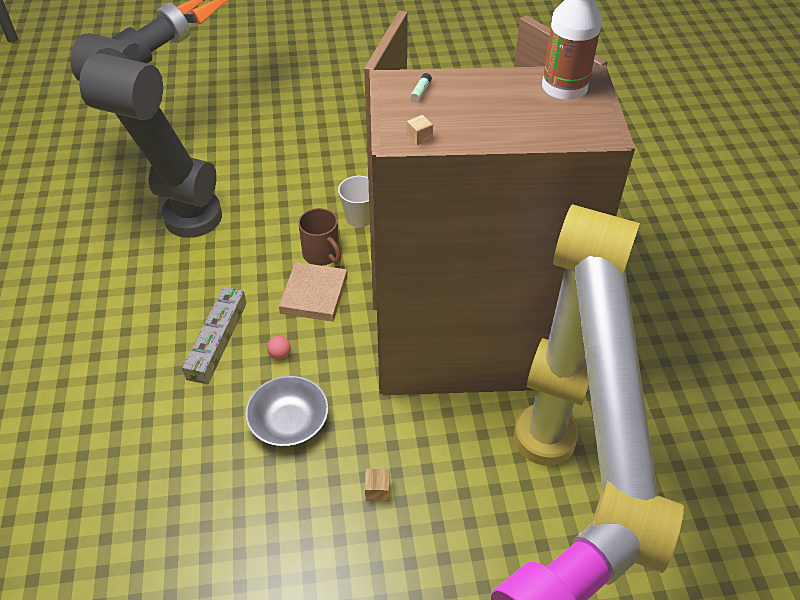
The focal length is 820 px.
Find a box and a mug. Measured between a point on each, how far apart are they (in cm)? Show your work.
Box: at (214, 336), depth ≈ 146.6 cm
Mug: at (319, 244), depth ≈ 158.4 cm
Gap across the image ≈ 24.7 cm
Depth gap = 158.4 - 146.6 = 11.8 cm
Straight-line distance = √(gap across the image² + depth gap²) = √(24.7² + 11.8²) = 27.4 cm
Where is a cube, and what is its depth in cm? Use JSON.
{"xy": [419, 129], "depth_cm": 102.0}
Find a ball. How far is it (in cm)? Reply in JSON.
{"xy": [278, 347], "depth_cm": 145.0}
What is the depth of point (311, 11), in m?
2.240
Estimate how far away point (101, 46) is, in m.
1.465
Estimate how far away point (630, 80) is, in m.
2.036
